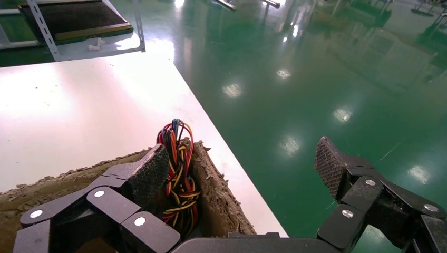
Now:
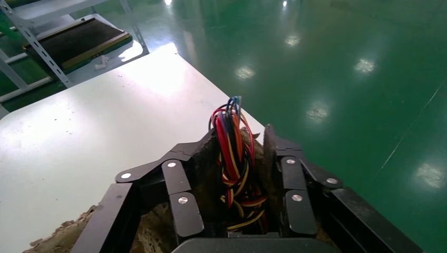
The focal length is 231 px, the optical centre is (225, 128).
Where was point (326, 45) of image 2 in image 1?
[309, 87]
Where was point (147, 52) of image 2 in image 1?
[143, 49]
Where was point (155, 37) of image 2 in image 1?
[156, 34]
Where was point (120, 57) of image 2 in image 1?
[116, 45]
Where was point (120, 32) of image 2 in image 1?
[123, 21]
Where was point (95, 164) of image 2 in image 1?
[64, 140]
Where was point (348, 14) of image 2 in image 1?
[335, 65]
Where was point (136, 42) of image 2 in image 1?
[136, 35]
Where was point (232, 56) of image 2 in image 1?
[223, 72]
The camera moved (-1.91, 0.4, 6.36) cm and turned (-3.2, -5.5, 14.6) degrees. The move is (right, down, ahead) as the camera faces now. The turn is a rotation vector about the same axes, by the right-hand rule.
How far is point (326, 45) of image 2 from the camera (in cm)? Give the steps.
In image 1: (309, 87)
Lens distortion: small
Without the rotation = (309, 87) rotated by (3.2, 5.5, -14.6) degrees = (321, 48)
Parallax in x = 321 - 326 = -5 px, too small to triangulate
Depth by eye ≈ 188.7 cm
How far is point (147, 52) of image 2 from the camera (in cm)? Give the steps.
In image 1: (143, 49)
Lens distortion: small
Without the rotation = (143, 49) rotated by (3.2, 5.5, -14.6) degrees = (147, 58)
Parallax in y = 58 - 52 = 6 px, too small to triangulate
Depth by eye ≈ 140.8 cm
